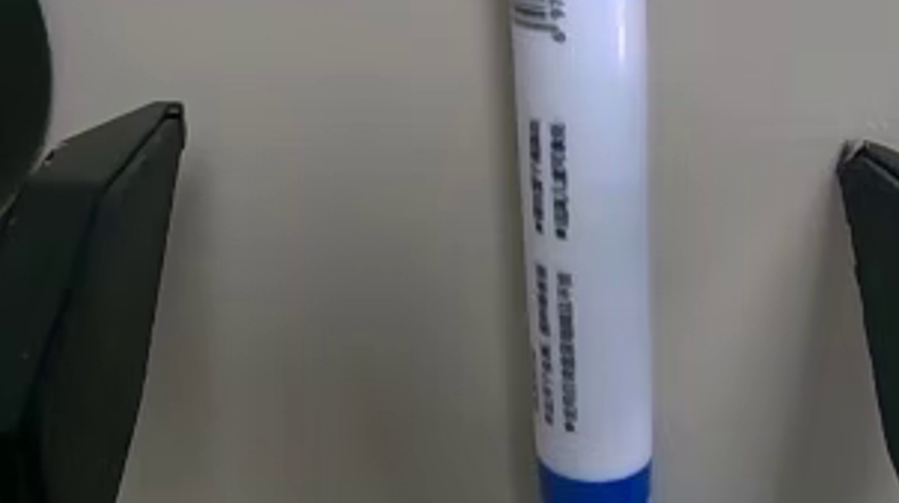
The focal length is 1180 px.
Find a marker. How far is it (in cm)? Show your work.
Position in the image: (567, 40)
Opposite edges: (517, 104), (645, 102)
Apparent size = √((645 − 517)² + (104 − 102)²) = 128 px
True size ≈ 1.5 cm
Distance = focal length × true size ÷ apparent size = 1180 × 1.5 ÷ 128 = 13.8 cm
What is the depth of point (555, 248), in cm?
14.2
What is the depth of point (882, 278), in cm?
11.6
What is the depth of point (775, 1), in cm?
13.5
